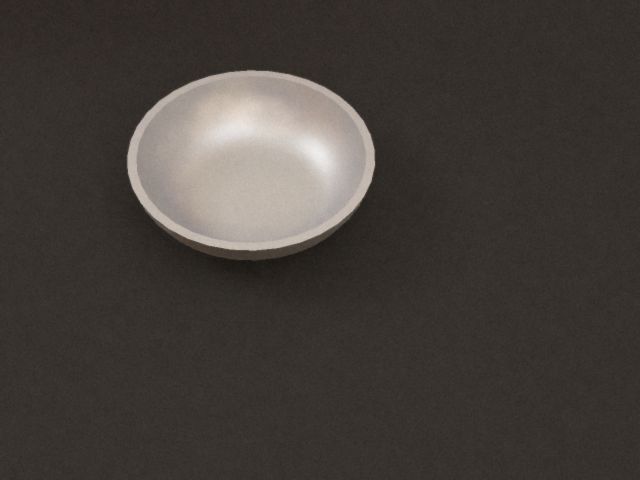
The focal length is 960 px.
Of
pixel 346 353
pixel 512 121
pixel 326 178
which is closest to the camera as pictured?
pixel 346 353

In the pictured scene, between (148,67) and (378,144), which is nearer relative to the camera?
(378,144)

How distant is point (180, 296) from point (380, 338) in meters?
0.067

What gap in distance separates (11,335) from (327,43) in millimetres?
176

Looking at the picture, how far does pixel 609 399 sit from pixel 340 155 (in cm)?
12.2

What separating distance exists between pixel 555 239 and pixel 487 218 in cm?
2.4

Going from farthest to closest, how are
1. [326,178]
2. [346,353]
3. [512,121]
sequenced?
1. [512,121]
2. [326,178]
3. [346,353]

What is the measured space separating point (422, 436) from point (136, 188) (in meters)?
0.120

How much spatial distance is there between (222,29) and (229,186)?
9.1 centimetres

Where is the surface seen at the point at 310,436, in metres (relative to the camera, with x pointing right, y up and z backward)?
(-0.003, -0.058, -0.284)

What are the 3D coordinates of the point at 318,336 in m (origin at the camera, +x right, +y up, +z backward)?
(0.000, -0.031, -0.306)

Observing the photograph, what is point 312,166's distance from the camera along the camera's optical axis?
0.345 meters

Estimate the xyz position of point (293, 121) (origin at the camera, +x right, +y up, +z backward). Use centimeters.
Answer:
(-1.0, 4.3, -35.1)

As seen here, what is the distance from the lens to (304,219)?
330mm

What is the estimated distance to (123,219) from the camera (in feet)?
1.094

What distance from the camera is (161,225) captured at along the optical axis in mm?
305

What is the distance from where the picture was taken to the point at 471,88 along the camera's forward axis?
380 millimetres

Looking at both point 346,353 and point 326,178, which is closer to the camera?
point 346,353

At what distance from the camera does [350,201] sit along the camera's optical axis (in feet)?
1.017

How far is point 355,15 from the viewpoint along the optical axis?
40.7 centimetres

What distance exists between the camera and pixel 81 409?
0.287m

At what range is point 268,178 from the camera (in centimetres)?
34.2

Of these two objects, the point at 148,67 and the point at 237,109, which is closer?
the point at 237,109
